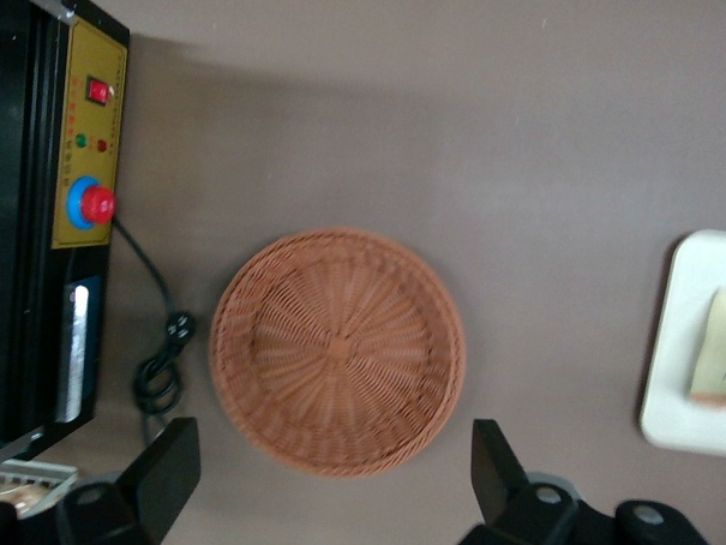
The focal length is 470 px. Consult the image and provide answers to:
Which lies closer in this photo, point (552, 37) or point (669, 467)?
point (552, 37)

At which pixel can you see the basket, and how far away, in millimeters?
[335, 349], 567 millimeters

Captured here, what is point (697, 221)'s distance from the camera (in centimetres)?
54.1

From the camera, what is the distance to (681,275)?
0.545 metres

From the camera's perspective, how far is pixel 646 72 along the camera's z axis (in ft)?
1.730

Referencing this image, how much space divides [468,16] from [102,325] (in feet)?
1.923

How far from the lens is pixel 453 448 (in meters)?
0.590

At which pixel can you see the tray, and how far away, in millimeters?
(696, 425), 563 millimeters

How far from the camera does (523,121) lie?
54.2 centimetres

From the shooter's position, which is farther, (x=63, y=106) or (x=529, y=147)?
(x=529, y=147)

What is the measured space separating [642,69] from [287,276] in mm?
479

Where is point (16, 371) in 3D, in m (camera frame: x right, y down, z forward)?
(-0.346, 0.099, 0.469)

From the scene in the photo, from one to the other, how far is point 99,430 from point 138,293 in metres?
0.195

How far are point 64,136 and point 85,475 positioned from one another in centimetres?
44.6

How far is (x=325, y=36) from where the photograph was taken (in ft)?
1.791

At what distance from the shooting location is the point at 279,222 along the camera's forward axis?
22.54 inches

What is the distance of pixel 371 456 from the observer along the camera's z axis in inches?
21.70

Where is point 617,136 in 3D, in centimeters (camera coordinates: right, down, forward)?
(29.8, -16.0, 53.7)

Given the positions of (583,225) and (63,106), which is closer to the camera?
(63,106)
